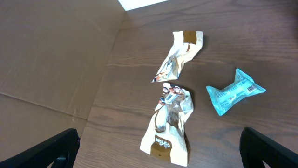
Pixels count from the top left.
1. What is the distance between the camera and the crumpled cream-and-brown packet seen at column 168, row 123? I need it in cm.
The crumpled cream-and-brown packet seen at column 168, row 123 sits about 41.3 centimeters away.
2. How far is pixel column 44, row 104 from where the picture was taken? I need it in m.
Maybe 0.484 meters.
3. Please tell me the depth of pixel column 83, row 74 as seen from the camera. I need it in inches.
24.0 inches.
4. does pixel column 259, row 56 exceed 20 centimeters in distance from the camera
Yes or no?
Yes.
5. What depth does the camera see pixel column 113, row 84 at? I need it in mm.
Pixel column 113, row 84 sits about 642 millimeters away.
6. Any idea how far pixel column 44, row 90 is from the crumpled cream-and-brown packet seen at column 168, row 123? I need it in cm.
About 40.8 centimeters apart.
